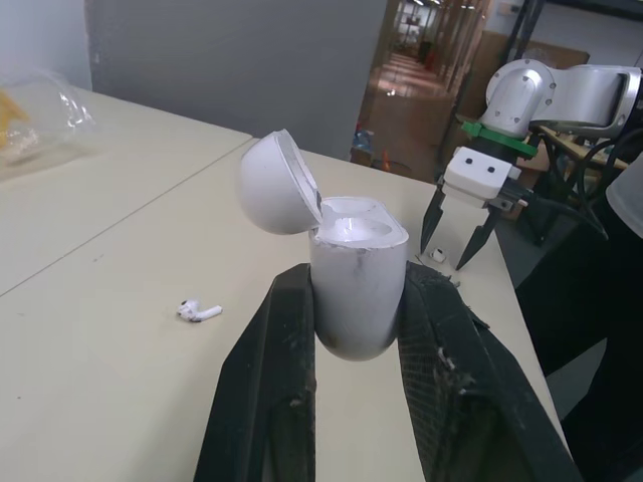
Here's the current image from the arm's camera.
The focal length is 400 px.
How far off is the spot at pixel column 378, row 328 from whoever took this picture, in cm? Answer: about 7.9 cm
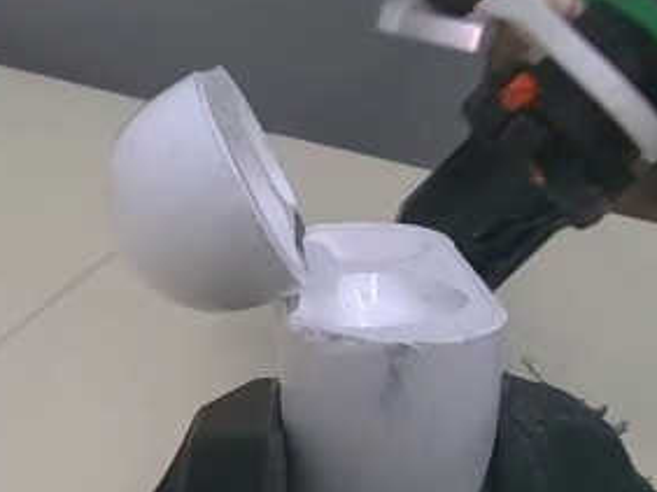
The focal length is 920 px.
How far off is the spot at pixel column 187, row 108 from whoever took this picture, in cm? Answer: about 8.0 cm
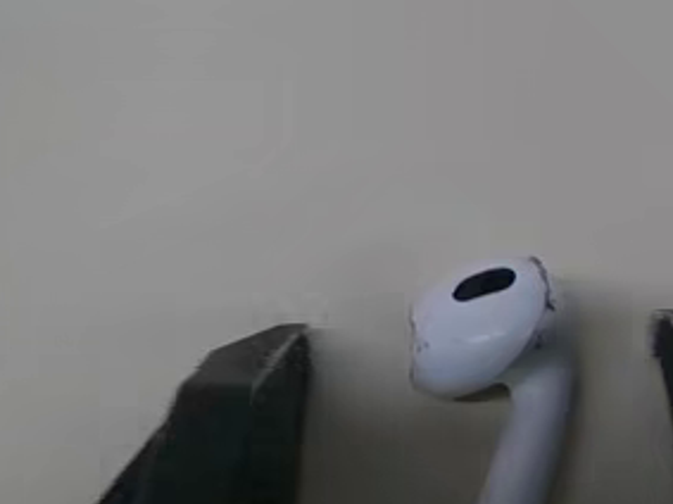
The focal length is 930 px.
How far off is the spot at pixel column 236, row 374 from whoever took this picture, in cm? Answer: about 8.7 cm
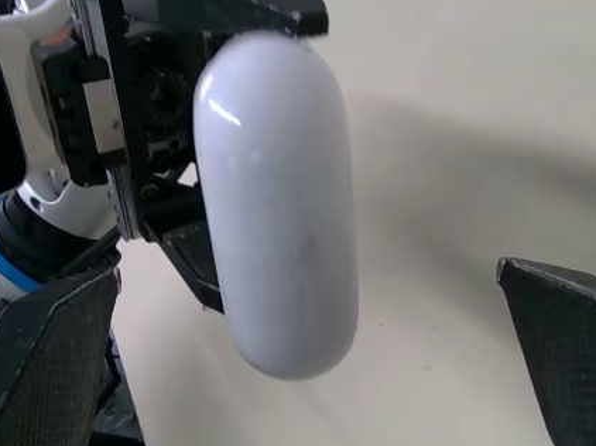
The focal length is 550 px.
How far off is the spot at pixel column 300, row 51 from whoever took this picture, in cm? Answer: about 7.9 cm
